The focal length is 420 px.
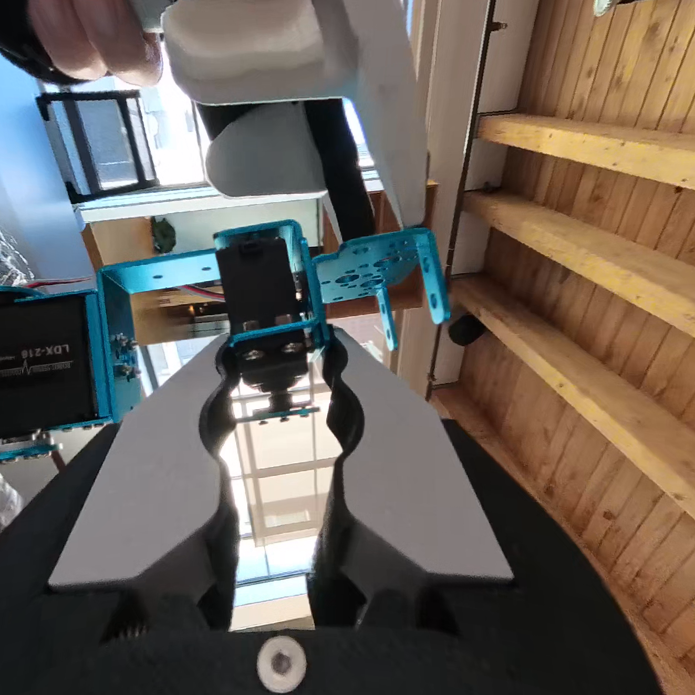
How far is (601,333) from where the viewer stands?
111.69 inches

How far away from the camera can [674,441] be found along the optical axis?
90.30 inches

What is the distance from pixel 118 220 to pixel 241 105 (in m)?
2.959

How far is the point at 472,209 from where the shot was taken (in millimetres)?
3480

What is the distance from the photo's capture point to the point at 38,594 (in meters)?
0.053

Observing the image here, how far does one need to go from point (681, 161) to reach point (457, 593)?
7.955 ft

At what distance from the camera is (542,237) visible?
2776mm

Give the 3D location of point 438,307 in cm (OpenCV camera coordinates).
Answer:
(2.2, -1.0, 11.5)

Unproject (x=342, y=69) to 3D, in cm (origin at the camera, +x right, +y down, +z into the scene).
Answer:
(-0.3, -7.0, 11.2)

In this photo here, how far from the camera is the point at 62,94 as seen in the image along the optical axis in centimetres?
179.5

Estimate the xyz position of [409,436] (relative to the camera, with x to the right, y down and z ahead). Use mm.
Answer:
(12, 19, 92)

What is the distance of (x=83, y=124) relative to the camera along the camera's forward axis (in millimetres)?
1906

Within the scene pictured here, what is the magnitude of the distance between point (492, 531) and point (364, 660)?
3.2cm

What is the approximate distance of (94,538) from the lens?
0.062m

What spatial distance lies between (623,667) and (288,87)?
0.131 meters

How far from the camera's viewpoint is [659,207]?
2.418 meters
